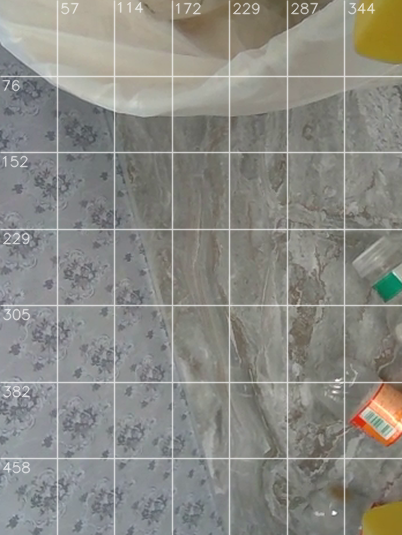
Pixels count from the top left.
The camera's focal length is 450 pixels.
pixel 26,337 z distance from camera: 515 mm.
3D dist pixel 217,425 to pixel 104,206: 349 mm.
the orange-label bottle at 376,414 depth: 418 mm.
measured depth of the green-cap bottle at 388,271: 388 mm.
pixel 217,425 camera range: 639 mm.
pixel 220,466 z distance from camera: 661 mm.
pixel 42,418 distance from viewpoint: 517 mm.
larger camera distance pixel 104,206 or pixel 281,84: Pixel 104,206.
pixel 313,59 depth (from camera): 141 mm.
